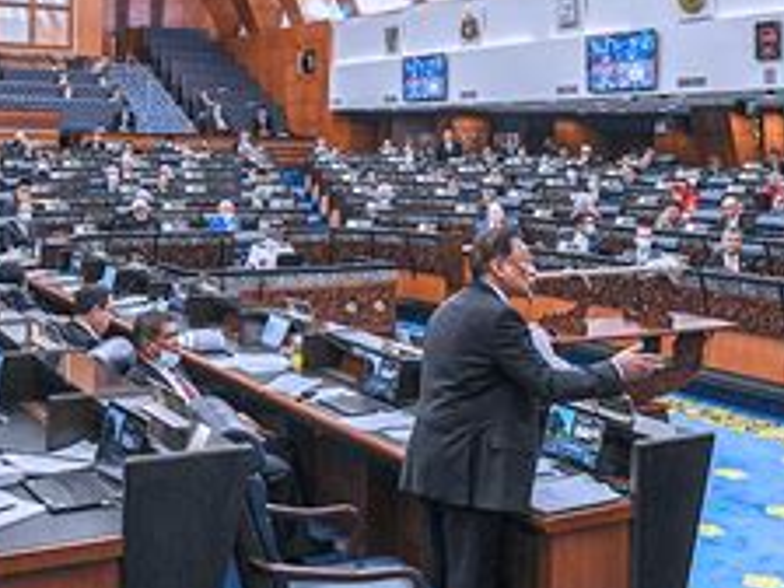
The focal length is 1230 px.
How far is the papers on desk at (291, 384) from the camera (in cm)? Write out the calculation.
Opposite edges: (266, 384), (322, 380)
True size ≈ 23.7 cm
Size in pixels = sqrt((322 - 266)^2 + (384 - 380)^2) = 56 px
Depth = focal length * true size / size in pixels = 1230 * 23.7 / 56 = 520.6 cm
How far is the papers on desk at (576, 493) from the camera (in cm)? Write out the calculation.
Opposite edges: (532, 494), (621, 495)
True size ≈ 27.3 cm
Size in pixels = sqrt((621 - 532)^2 + (495 - 494)^2) = 89 px
Depth = focal length * true size / size in pixels = 1230 * 27.3 / 89 = 377.3 cm
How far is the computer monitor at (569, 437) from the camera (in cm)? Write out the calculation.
Opposite edges: (582, 402), (582, 468)
True size ≈ 22.0 cm
Size in pixels = 468 - 402 = 66 px
Depth = focal length * true size / size in pixels = 1230 * 22.0 / 66 = 410.0 cm
